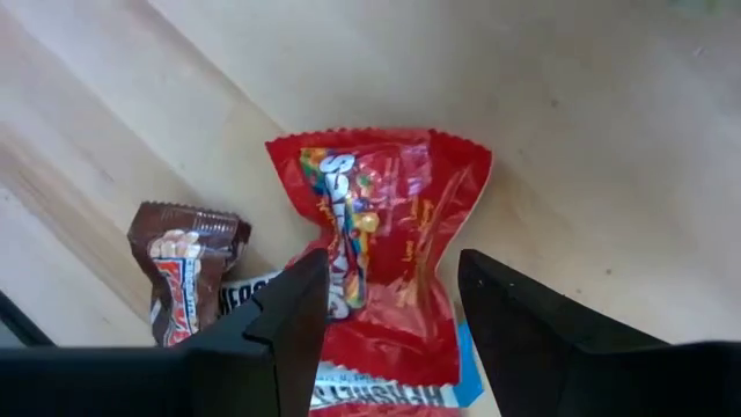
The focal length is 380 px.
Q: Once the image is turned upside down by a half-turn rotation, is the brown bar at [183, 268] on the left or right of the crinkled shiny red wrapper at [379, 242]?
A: right
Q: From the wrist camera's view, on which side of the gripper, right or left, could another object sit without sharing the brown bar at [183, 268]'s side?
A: right
